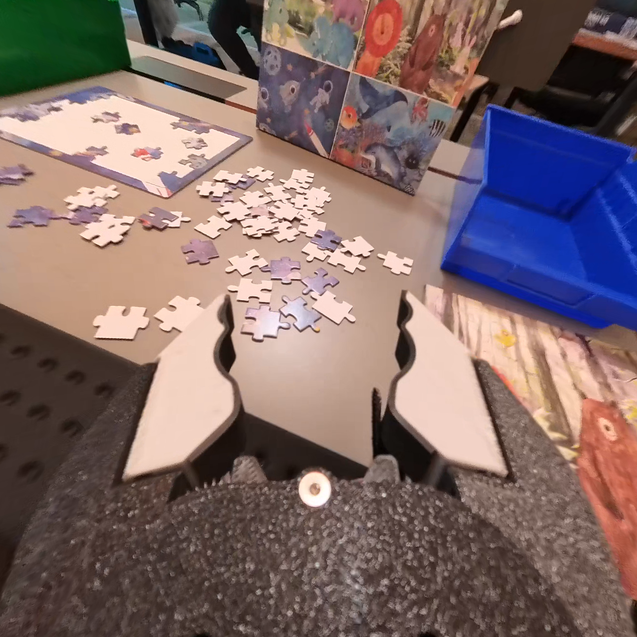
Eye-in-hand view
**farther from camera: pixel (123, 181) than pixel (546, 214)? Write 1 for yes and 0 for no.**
0

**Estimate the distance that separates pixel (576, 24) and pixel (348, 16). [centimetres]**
25.5 cm.

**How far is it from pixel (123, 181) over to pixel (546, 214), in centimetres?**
62.3 cm.

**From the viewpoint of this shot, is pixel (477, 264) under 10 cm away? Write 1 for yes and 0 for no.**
0

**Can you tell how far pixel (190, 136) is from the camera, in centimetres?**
41.5 cm.

